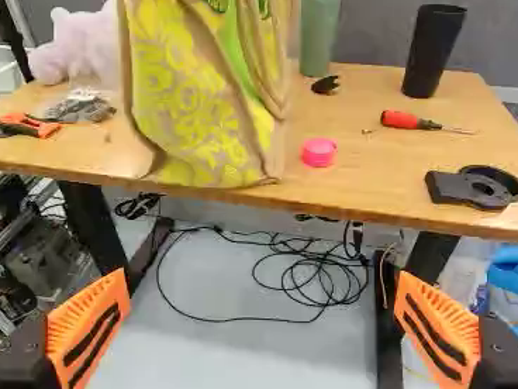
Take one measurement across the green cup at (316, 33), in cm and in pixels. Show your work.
True size ≈ 7.8 cm
Edges: (301, 33), (335, 35)
Apparent size = √((335 − 301)² + (35 − 33)²) = 34 px
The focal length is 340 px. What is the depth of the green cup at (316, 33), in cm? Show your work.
Depth = focal length × true size ÷ apparent size = 340 × 7.8 ÷ 34 = 78.0 cm
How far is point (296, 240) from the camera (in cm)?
128.9
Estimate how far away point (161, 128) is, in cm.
40.1
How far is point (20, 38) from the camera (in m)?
0.799
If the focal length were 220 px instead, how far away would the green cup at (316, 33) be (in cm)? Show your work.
Depth = focal length × true size ÷ apparent size = 220 × 7.8 ÷ 34 = 50.5 cm
